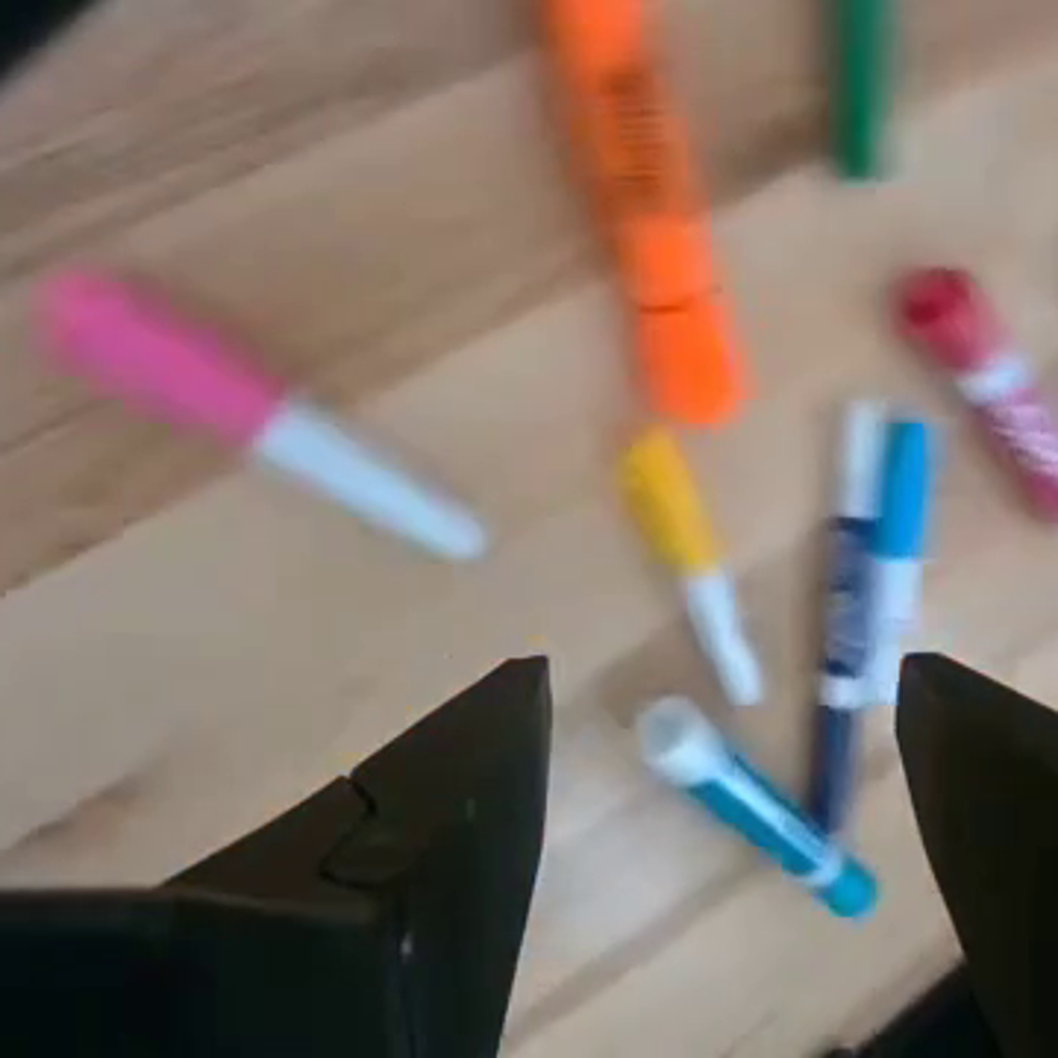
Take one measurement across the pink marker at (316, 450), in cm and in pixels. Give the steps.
Actual size ≈ 8.9 cm
Opposite edges: (45, 296), (486, 548)
Size in pixels = √((486 − 45)² + (548 − 296)²) = 508 px
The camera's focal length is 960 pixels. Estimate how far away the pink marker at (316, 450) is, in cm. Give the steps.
Distance = focal length × actual size ÷ size in pixels = 960 × 8.9 ÷ 508 = 16.8 cm
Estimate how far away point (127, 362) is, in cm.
15.4
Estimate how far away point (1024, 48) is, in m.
0.227
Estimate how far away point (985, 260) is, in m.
0.247
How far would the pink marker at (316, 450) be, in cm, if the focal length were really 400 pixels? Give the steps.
Distance = focal length × actual size ÷ size in pixels = 400 × 8.9 ÷ 508 = 7.0 cm
